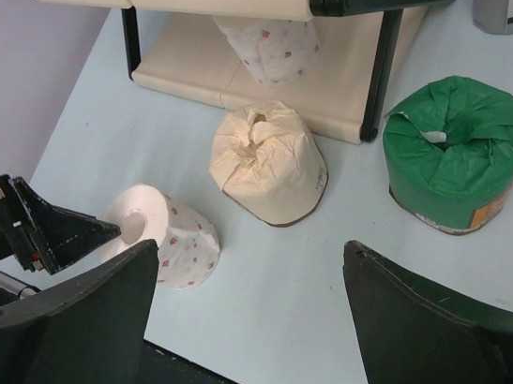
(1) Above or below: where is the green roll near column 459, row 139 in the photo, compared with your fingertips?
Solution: above
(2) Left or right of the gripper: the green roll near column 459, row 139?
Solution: right
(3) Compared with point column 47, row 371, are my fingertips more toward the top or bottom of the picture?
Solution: top
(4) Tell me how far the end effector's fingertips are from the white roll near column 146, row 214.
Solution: around 29.2 cm
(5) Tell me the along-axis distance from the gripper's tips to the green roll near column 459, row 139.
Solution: around 15.2 cm
